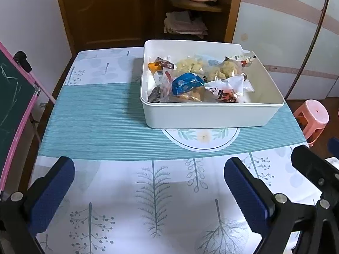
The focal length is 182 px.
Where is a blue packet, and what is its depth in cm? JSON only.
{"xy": [185, 82], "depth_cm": 37.6}
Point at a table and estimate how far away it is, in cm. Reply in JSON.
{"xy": [148, 217], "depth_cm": 26.4}
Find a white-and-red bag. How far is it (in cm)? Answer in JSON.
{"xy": [227, 88], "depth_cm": 36.0}
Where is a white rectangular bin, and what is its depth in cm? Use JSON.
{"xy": [210, 118], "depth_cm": 34.4}
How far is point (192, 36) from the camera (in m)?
1.204
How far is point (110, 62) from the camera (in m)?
0.563
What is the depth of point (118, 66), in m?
0.543
